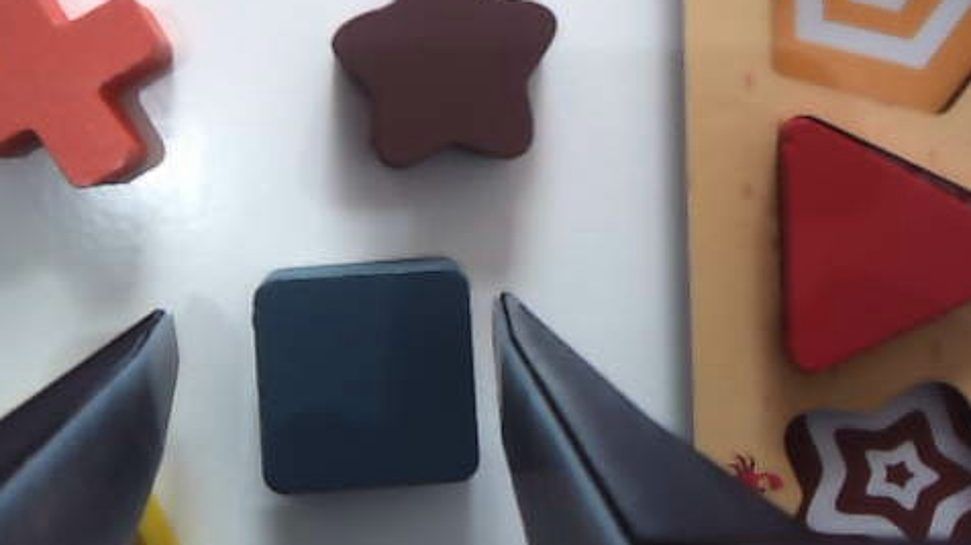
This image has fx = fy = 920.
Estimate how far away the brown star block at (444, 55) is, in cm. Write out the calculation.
Physical size ≈ 3.2 cm
Edges: (343, 65), (548, 46)
Apparent size = √((548 − 343)² + (65 − 46)²) = 206 px
Distance from the camera = focal length × physical size / apparent size = 920 × 3.2 / 206 = 14.3 cm
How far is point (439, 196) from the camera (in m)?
0.157
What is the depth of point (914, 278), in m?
0.134
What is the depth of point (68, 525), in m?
0.083
